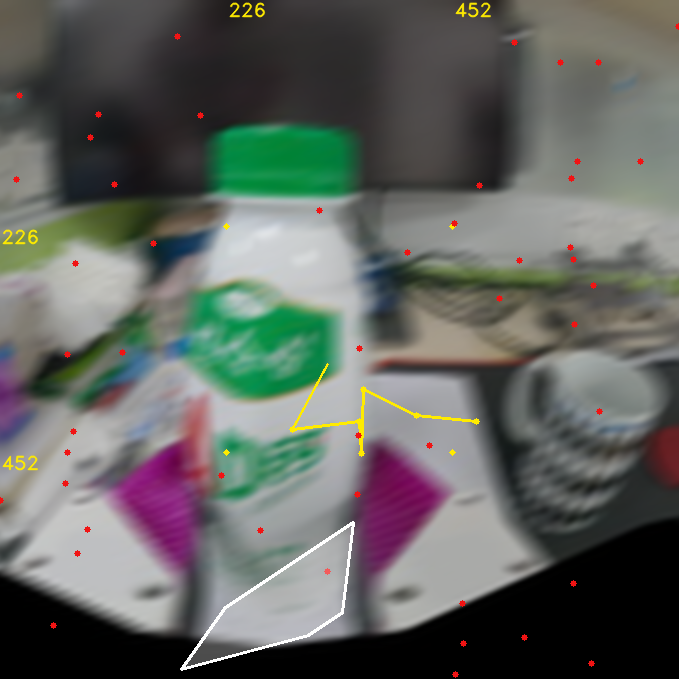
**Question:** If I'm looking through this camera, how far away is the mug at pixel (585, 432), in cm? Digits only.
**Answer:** 19.3

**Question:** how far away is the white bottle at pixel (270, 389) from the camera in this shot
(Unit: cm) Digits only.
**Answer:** 9.1

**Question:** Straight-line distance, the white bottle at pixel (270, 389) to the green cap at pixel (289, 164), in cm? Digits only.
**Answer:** 4.9

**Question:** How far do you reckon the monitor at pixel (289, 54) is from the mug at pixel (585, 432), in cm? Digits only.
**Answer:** 42.7

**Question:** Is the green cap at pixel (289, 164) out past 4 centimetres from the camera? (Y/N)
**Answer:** Y.

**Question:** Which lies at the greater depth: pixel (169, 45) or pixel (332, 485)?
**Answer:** pixel (169, 45)

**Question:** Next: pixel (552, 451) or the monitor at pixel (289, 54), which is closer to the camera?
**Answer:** pixel (552, 451)

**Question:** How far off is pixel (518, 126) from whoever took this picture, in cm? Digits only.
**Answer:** 51.9

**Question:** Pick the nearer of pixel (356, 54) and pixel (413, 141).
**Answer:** pixel (356, 54)

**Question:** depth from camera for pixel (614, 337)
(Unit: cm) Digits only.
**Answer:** 44.3

